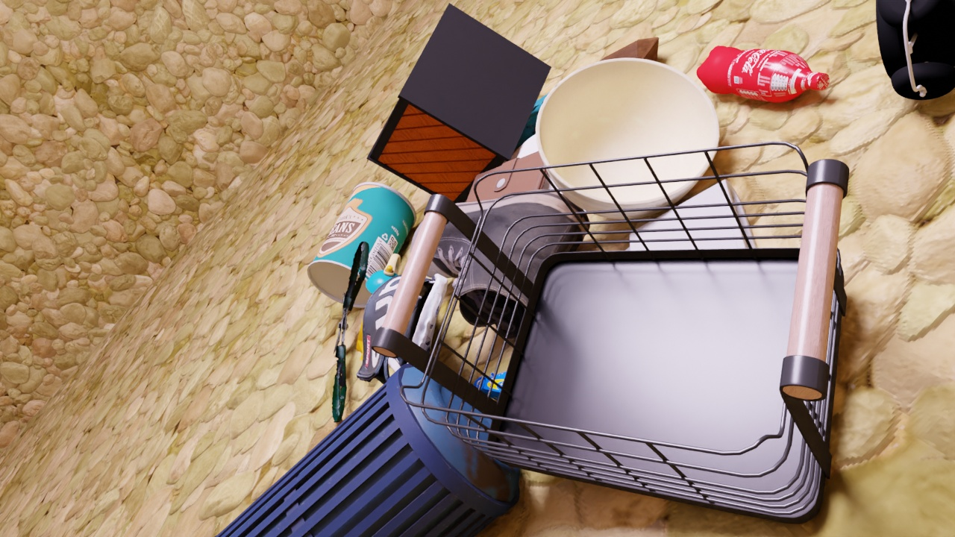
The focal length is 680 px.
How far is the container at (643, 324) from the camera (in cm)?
39.2
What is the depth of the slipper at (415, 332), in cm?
64.8
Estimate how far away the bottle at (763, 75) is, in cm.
58.4
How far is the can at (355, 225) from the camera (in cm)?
94.3
